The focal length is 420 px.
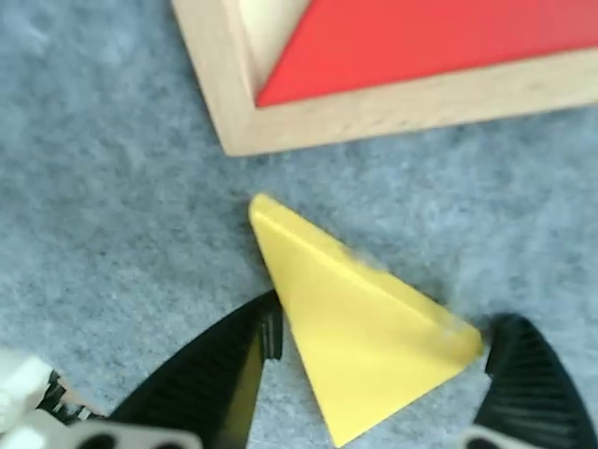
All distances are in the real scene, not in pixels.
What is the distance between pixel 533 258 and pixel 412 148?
4.0cm

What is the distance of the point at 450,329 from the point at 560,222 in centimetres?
3.7

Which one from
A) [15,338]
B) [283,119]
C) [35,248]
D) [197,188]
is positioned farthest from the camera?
[15,338]

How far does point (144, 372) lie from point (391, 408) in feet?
0.282

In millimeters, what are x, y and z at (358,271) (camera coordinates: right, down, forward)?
(12, 12, 106)

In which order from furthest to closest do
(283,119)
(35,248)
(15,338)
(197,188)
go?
(15,338) → (35,248) → (197,188) → (283,119)

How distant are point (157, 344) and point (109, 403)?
46 mm

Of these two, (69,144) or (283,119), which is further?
(69,144)

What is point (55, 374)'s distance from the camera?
0.159 metres

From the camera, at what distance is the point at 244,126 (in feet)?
0.284

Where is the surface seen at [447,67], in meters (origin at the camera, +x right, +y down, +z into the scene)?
(0.024, -0.027, 0.073)

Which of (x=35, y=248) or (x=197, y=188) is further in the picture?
(x=35, y=248)

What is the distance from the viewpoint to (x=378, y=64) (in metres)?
0.075

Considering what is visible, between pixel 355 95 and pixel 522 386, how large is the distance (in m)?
0.068

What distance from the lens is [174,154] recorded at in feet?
0.330

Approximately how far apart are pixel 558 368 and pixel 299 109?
77 millimetres

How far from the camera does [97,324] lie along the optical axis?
0.459ft

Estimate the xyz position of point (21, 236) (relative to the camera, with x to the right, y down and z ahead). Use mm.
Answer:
(-85, 3, 125)

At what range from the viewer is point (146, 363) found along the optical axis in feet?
0.478

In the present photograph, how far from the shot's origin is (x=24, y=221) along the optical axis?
0.398 ft

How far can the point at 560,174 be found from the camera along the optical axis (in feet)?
0.288

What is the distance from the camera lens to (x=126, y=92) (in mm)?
95

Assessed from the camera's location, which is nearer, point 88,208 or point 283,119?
point 283,119
